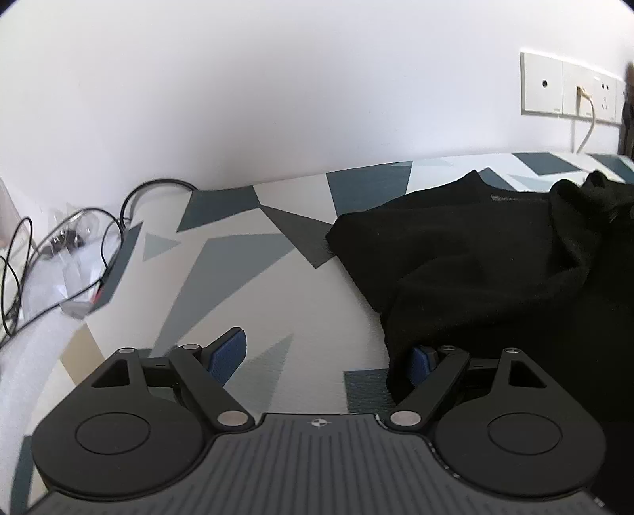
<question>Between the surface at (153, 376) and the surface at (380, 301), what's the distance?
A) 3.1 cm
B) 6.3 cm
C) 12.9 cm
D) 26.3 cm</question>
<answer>C)</answer>
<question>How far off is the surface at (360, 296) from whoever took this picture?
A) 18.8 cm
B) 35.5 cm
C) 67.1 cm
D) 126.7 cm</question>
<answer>A)</answer>
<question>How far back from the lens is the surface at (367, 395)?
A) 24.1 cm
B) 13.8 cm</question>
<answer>B)</answer>
